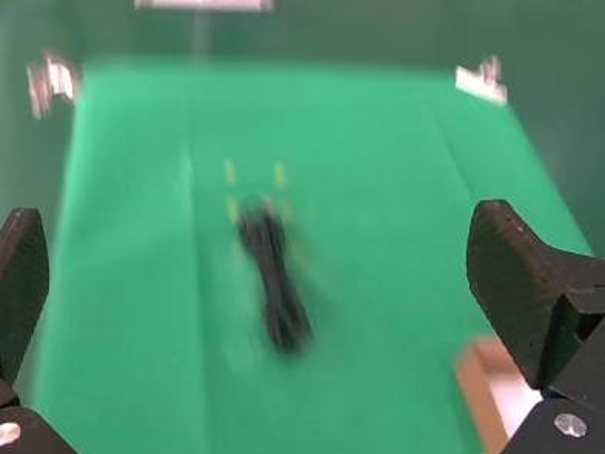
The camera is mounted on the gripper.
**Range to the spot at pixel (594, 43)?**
Approximately 109.4cm.

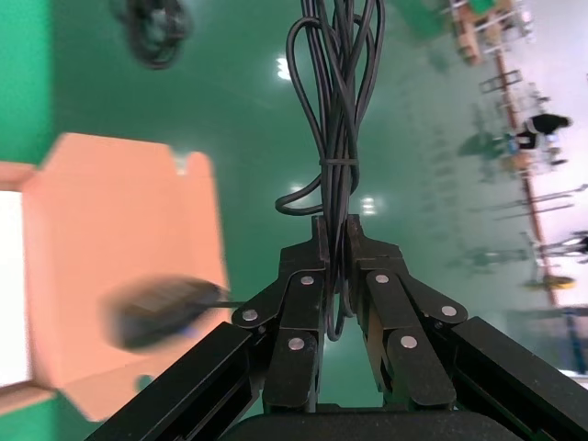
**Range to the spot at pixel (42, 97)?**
Approximately 48.9cm.

